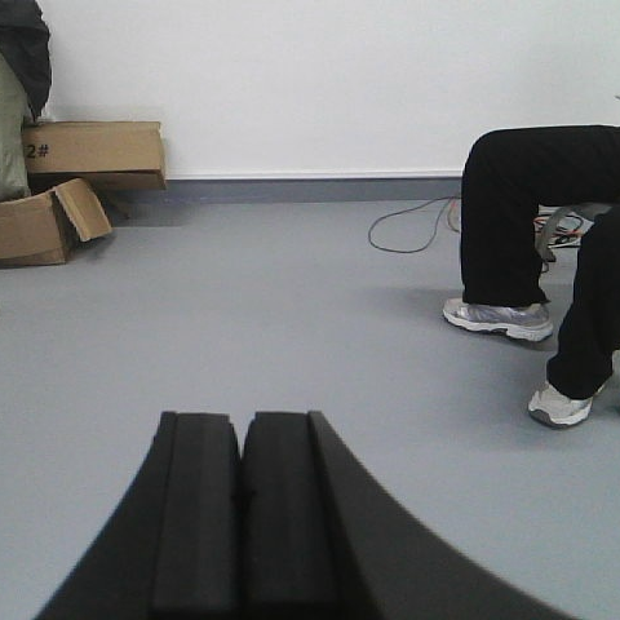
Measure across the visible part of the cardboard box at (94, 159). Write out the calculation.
True span ≈ 25.4 cm
Edges: (94, 122), (94, 187)
Span in the image = 187 - 122 = 65 px
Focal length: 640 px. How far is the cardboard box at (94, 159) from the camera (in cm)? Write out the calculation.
Depth = focal length × true span / span in the image = 640 × 25.4 / 65 = 250.1 cm
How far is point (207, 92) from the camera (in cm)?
244.5
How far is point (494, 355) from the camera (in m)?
1.711
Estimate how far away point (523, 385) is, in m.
1.594
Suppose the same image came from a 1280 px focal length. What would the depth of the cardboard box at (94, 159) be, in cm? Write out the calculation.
Depth = focal length × true span / span in the image = 1280 × 25.4 / 65 = 500.2 cm
